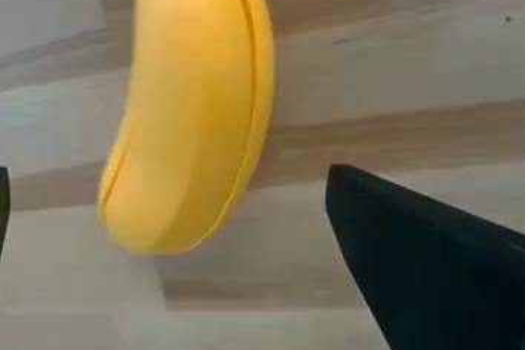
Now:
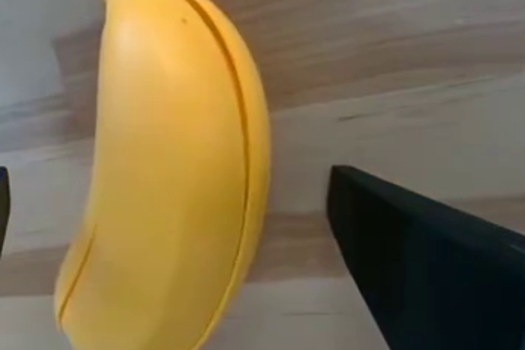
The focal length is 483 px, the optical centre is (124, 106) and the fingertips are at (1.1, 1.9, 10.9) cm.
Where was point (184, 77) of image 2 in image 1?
[202, 12]
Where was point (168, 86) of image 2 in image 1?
[189, 20]
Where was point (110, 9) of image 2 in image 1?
out of view
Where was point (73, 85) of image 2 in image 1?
[114, 20]
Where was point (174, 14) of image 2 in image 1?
out of view
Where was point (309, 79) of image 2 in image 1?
[311, 9]
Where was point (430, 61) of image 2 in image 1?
out of view
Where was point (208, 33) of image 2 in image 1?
out of view
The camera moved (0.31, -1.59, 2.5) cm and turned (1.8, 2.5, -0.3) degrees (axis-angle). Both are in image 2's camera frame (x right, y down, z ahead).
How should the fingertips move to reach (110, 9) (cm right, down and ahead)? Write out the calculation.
Same point in image 1: out of view, so can't triangulate
Depth ≈ 9.7 cm
Right of the camera = (x - centre x) · depth / focal length = (110 - 124) · 9.7 / 483 = -0.3 cm
Down from the camera = (y - centre y) · depth / focal length = (9 - 106) · 9.7 / 483 = -1.9 cm
From the fingertips = (right, down, depth) - fingertips = (-0.3, -1.9, 9.7) - (1.1, 1.9, 10.9) = (-1.4, -3.8, -1.2) cm
Would closing now pinch that exact spot? no
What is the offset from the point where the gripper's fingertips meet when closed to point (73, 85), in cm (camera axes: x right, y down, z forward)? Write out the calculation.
Same point in image 1: (114, 20)
Lens distortion: small
Corrected for the turn = (114, 20) rotated by (-1.8, -2.5, 0.3) degrees = (93, 35)
Parallax in y = 35 - 85 = -50 px
Pixels from centre = 35 - 106 = -71 px
Depth = (focal length · move down - pixels from centre · move ahead) / parallax = (483 · (-1.59) - (-71) · 2.5) / (-50) = (-767.97 - (-177.5)) / (-50) = -590.47 / (-50) = 11.8 cm
Right of the camera = (x - centre x) · depth / focal length = (73 - 124) · 11.8 / 483 = -1.2 cm
Down from the camera = (y - centre y) · depth / focal length = (85 - 106) · 11.8 / 483 = -0.5 cm
From the fingertips = (right, down, depth) - fingertips = (-1.2, -0.5, 11.8) - (1.1, 1.9, 10.9) = (-2.3, -2.4, 0.9) cm
Would closing now pinch that exact spot? no
